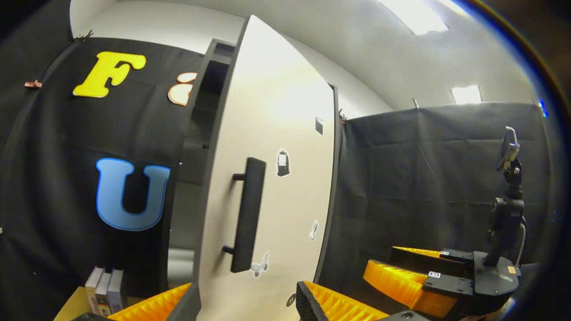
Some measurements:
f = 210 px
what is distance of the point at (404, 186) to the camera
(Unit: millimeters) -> 1065 mm.
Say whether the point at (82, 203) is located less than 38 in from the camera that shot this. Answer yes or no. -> Yes.
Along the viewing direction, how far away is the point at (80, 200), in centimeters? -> 45.6 cm.
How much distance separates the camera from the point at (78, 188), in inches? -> 18.1 in.
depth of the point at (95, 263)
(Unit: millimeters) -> 428 mm.
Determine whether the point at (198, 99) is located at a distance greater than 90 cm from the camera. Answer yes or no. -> No.
